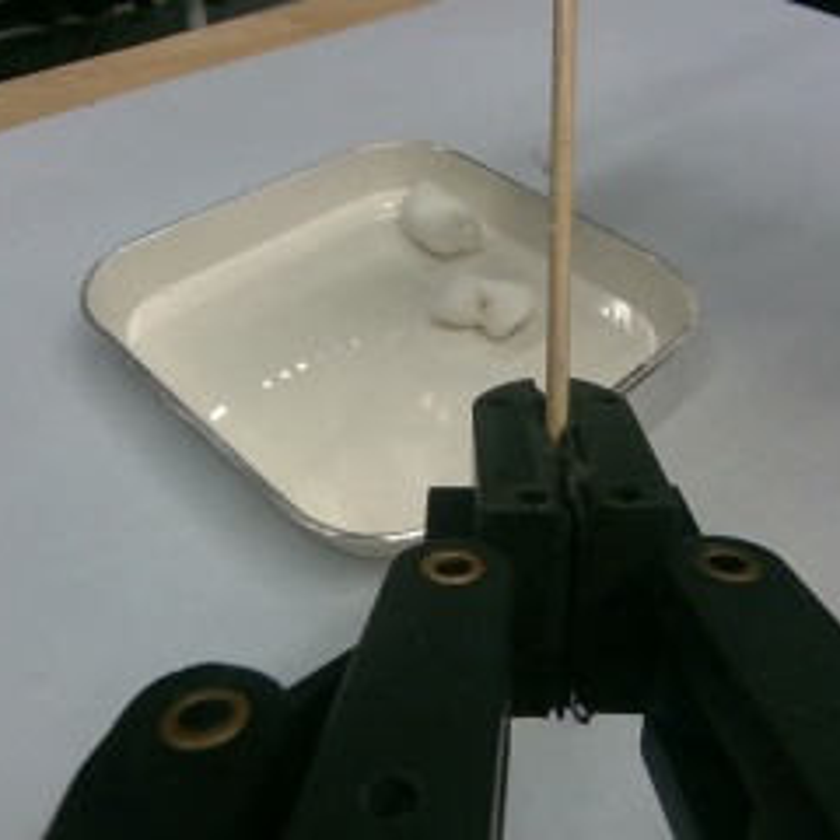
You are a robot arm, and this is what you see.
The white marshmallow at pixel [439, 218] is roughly 2.2 cm across.
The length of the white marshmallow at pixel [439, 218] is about 3.1 cm.
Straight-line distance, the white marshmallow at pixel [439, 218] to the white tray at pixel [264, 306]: 6.9 cm.
